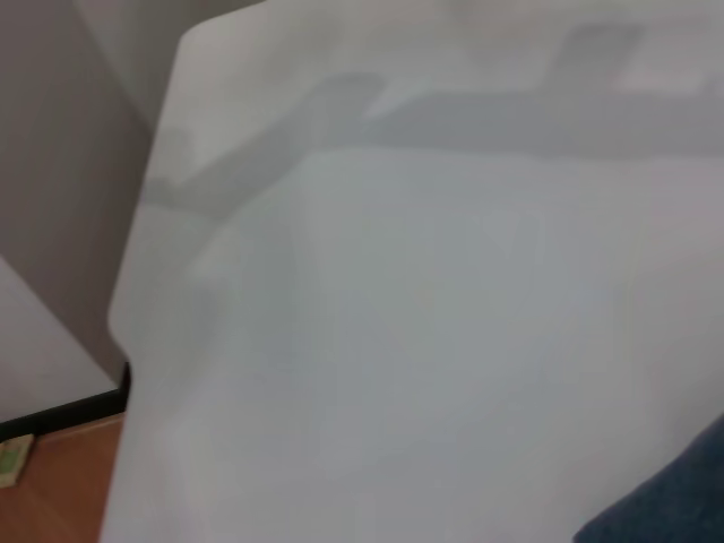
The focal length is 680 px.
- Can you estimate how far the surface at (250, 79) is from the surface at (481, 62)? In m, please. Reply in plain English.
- The vector from the surface at (481, 62) to the surface at (250, 79) has a length of 0.187 m.
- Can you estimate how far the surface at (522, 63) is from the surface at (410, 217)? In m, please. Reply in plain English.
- The vector from the surface at (410, 217) to the surface at (522, 63) has a length of 0.152 m.
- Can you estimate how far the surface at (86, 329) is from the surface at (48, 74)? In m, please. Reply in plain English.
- The vector from the surface at (48, 74) to the surface at (86, 329) has a length of 0.445 m.
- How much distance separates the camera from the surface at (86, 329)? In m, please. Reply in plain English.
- The surface at (86, 329) is at a depth of 1.248 m.
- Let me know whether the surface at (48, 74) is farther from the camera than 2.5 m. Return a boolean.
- false
